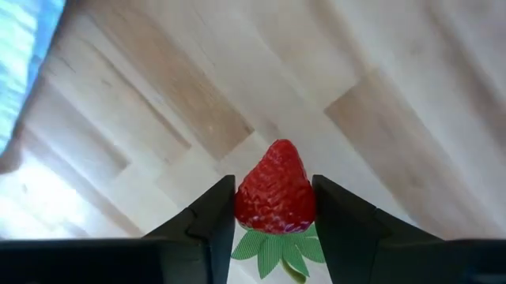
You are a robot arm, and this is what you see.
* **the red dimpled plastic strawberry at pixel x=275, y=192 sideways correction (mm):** left 3
